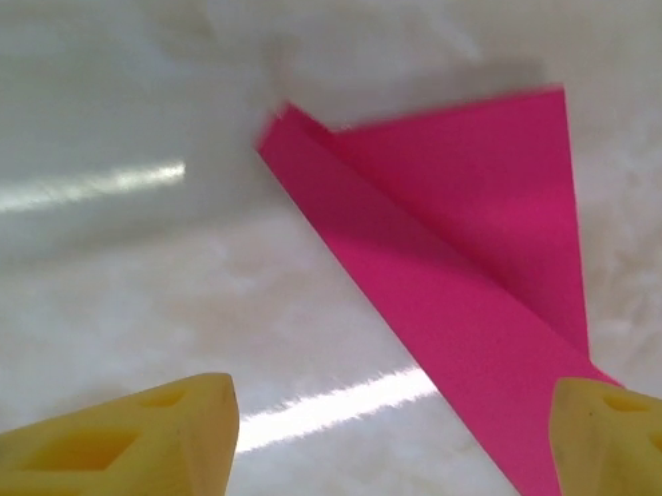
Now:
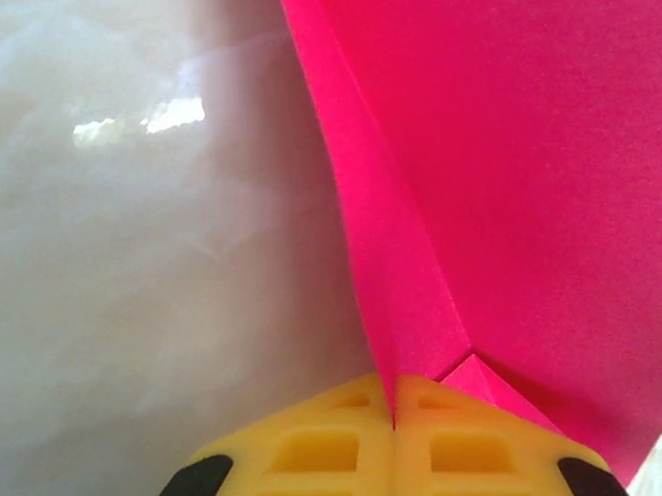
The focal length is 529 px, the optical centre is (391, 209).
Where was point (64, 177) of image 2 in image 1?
[321, 309]
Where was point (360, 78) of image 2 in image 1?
[481, 264]
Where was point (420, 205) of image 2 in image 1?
[510, 342]
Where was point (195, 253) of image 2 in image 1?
[373, 350]
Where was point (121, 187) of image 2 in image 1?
[344, 315]
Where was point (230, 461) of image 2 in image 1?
on the gripper
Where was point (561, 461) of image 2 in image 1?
on the gripper
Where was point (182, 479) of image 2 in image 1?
on the gripper
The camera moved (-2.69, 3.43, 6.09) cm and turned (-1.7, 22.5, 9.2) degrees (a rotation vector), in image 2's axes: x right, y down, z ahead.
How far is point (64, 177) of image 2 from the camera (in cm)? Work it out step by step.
Match in image 1: (321, 309)
Lens distortion: small
With the camera's turn undone = (321, 309) rotated by (1.7, -22.5, -9.2) degrees = (107, 335)
Disparity in y = 335 − 177 = 158 px
Pixels from centre = 335 − 209 = 126 px
Depth = (focal length × move down − pixels from centre × move ahead) / disparity = (529 × 3.43 − 126 × 6.09) / 158 = (1814.47 − 767.34) / 158 = 1047.13 / 158 = 6.6 cm
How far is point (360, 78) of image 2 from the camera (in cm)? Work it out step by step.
Match in image 1: (481, 264)
Lens distortion: small
With the camera's turn undone = (481, 264) rotated by (1.7, -22.5, -9.2) degrees = (278, 250)
Disparity in y = 250 − 78 = 172 px
Pixels from centre = 250 − 209 = 41 px
Depth = (focal length × move down − pixels from centre × move ahead) / disparity = (529 × 3.43 − 41 × 6.09) / 172 = (1814.47 − 249.69) / 172 = 1564.78 / 172 = 9.1 cm
